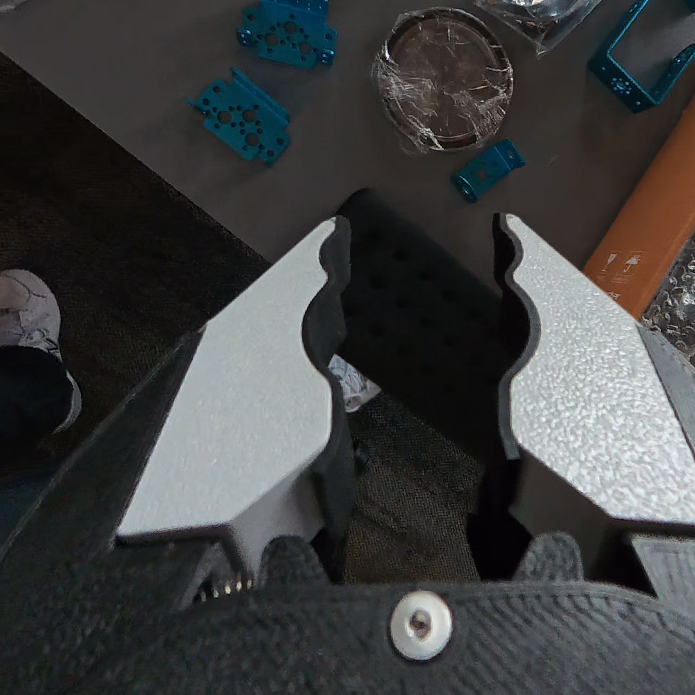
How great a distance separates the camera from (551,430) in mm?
74

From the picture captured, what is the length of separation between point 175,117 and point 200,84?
0.026m

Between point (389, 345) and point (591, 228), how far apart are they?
7.04 inches

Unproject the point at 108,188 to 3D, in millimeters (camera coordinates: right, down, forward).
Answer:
(-424, -297, 980)

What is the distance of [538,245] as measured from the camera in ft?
0.366

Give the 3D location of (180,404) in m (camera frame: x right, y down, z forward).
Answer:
(-0.025, 0.008, 0.087)

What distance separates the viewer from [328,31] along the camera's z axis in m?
0.316

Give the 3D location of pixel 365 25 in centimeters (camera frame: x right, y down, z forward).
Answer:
(1.2, -21.6, 31.8)

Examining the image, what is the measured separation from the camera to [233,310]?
103 mm

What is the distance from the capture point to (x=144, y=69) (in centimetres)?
31.6

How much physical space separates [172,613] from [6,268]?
3.643 feet

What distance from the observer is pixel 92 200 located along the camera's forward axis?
3.228ft

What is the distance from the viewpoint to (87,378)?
105.8 cm

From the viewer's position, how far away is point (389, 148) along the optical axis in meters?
0.337

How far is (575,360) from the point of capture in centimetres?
8.3
